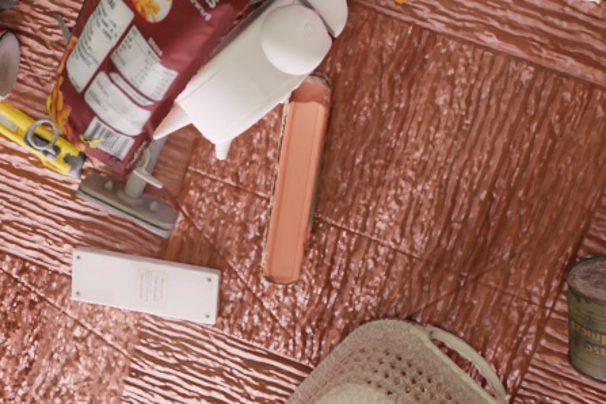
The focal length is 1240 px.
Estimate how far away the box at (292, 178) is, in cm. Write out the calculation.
Edges: (313, 75), (280, 284)
Real span across the line of sight ≈ 17.5 cm
Span in the image = √((313 − 280)² + (284 − 75)²) = 212 px
Distance = focal length × real span / span in the image = 1240 × 17.5 / 212 = 102.4 cm
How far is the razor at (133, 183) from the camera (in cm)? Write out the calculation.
Edges: (83, 175), (168, 237)
Real span across the line of sight ≈ 9.0 cm
Span in the image = √((168 − 83)² + (237 − 175)²) = 105 px
Distance = focal length × real span / span in the image = 1240 × 9.0 / 105 = 106.3 cm
